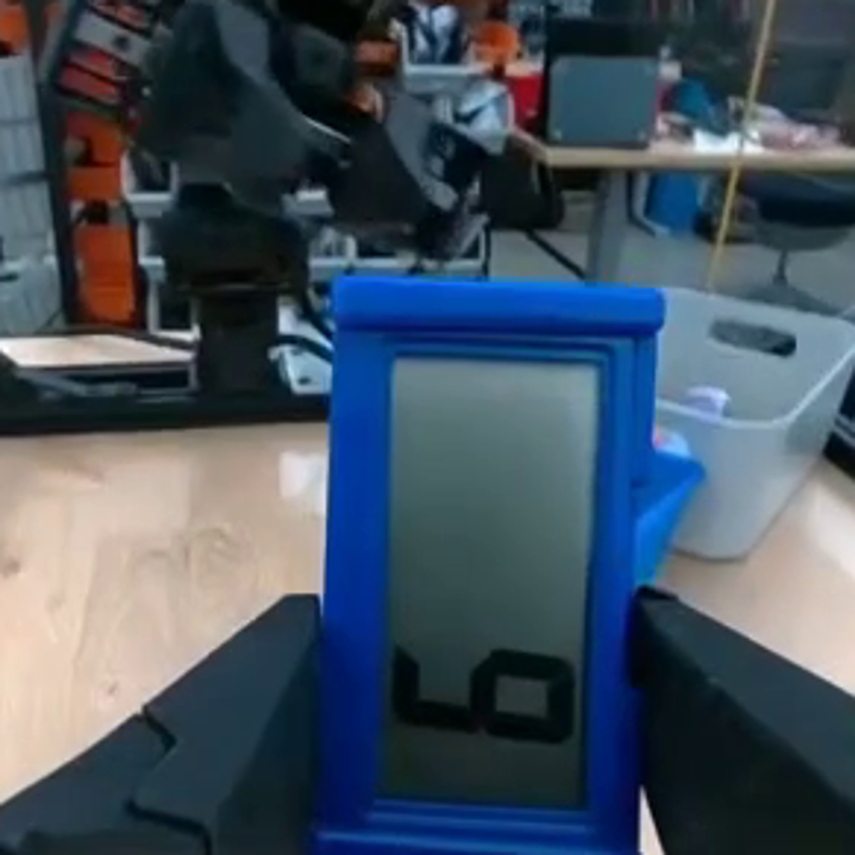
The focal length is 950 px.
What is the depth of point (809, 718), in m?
0.07
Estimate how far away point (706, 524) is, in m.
0.47
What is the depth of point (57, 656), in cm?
40.6
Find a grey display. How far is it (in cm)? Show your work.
Pixel: (495, 418)
Opposite edges: (483, 802), (496, 361)
Apparent size = sqrt((496 - 483)^2 + (802 - 361)^2) = 441 px
Real size: about 4.5 cm
Depth = focal length * real size / apparent size = 950 * 4.5 / 441 = 9.7 cm
